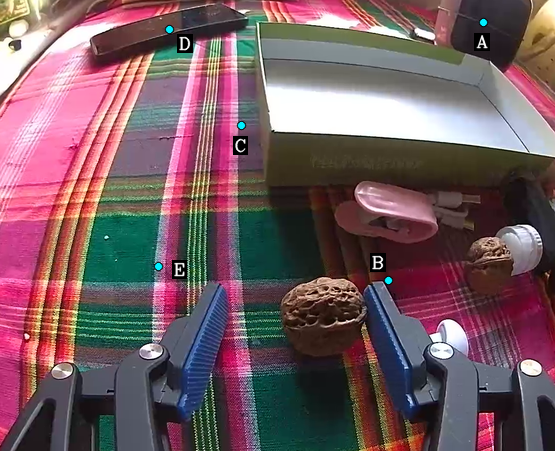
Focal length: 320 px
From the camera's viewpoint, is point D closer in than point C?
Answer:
No.
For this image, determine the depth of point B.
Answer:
13.9 centimetres.
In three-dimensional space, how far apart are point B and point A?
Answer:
33.4 centimetres.
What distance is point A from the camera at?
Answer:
25.0 centimetres.
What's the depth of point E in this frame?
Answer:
13.5 centimetres.
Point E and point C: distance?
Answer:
10.3 centimetres.
